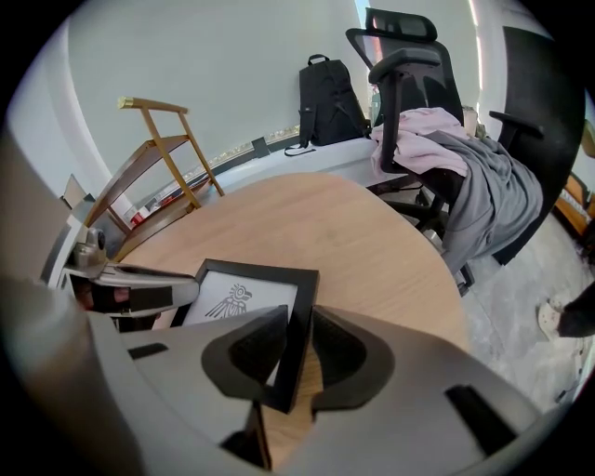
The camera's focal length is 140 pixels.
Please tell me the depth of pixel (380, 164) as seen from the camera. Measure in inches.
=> Roughly 16.0in
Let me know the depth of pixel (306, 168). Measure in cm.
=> Roughly 66.5cm
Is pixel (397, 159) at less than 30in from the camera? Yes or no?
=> Yes
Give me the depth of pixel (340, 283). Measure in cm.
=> Roughly 12.6cm
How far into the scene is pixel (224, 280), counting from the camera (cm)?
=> Roughly 14.1cm
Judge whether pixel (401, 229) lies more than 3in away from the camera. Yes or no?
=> Yes
